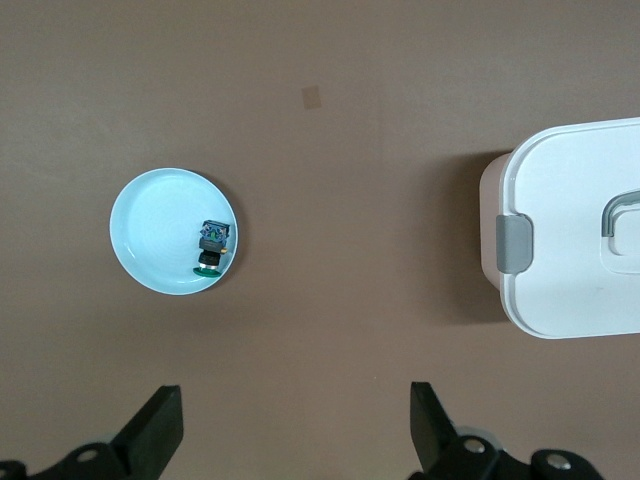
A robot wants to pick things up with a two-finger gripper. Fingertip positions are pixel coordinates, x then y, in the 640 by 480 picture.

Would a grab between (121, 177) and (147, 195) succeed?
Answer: Yes

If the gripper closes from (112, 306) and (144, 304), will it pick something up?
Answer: No

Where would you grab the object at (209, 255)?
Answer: [[161, 157], [163, 187]]

